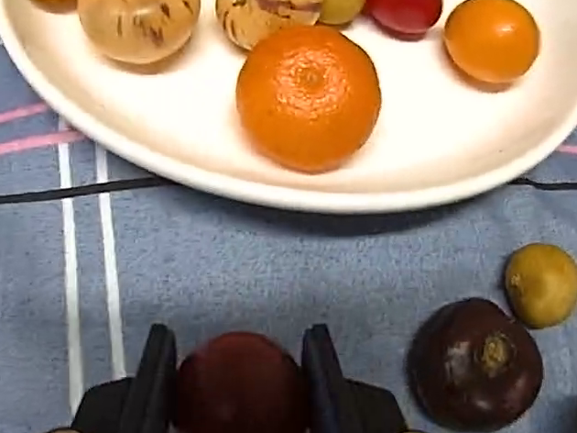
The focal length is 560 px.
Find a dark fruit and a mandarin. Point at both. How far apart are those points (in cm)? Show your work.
Dark fruit: at (473, 365), depth ≈ 14.8 cm
Mandarin: at (305, 87), depth ≈ 16.1 cm
Difference in the image plane ≈ 9.4 cm
Depth difference = 16.1 − 14.8 = 1.3 cm
Straight-line distance = √(difference in the image plane² + depth difference²) = √(9.4² + 1.3²) = 9.5 cm
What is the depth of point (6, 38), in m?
0.170
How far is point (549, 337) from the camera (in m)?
0.170
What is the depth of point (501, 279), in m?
0.178
